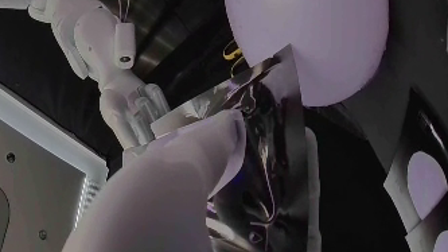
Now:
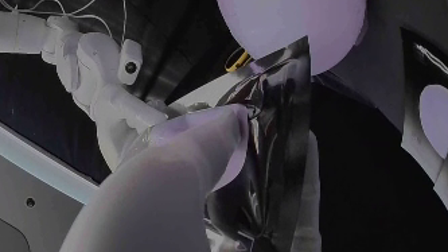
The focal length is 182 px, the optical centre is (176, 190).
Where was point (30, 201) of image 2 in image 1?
[10, 156]
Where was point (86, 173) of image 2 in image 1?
[70, 129]
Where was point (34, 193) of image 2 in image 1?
[15, 147]
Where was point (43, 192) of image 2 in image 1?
[24, 146]
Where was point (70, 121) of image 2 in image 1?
[56, 75]
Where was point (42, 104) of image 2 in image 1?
[28, 55]
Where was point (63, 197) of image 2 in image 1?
[45, 153]
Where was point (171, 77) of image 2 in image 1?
[168, 39]
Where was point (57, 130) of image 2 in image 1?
[42, 82]
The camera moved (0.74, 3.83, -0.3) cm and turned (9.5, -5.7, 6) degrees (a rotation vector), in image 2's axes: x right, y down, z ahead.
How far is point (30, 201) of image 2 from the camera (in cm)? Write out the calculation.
Match in image 1: (10, 156)
Lens distortion: too large to triangulate
Depth ≈ 124.7 cm
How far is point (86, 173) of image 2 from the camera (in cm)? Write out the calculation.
Match in image 1: (70, 129)
Lens distortion: too large to triangulate
Depth ≈ 174.6 cm
